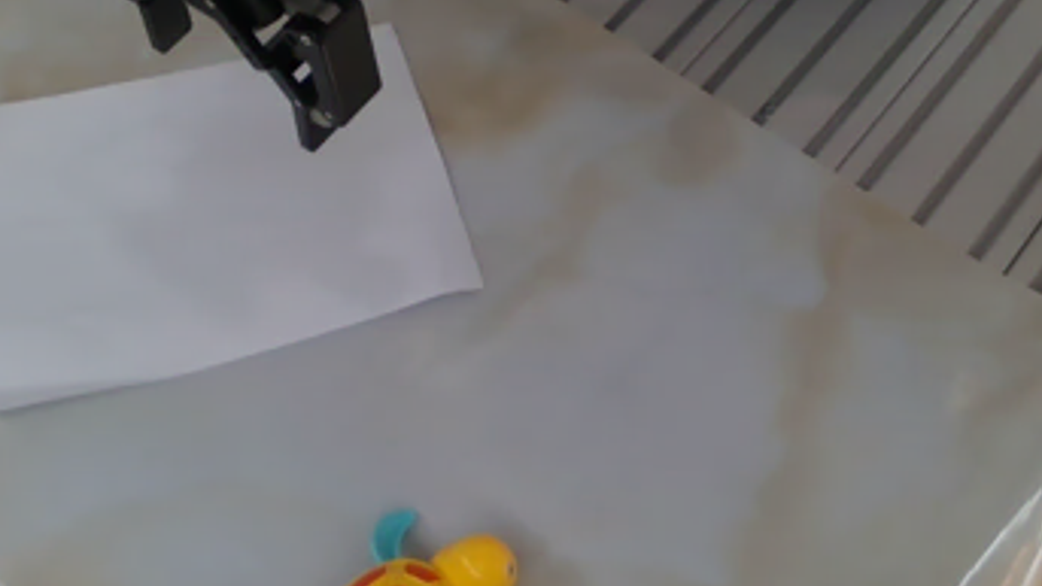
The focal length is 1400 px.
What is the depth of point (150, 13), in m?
0.634
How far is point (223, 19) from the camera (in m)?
0.562
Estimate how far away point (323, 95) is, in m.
0.570
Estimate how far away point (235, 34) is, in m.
0.571
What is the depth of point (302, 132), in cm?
61.8
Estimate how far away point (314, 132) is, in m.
0.620
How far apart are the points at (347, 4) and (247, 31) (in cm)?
4.9
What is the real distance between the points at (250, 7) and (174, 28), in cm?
11.2
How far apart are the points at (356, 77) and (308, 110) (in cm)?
2.7
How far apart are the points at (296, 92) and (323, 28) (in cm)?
5.4
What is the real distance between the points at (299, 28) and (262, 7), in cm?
2.3
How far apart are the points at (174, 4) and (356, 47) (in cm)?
12.7
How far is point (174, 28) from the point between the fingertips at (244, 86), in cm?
4.4
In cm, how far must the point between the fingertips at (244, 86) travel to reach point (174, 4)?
4.9
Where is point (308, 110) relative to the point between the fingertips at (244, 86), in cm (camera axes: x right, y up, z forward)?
3.8, -1.5, -5.6
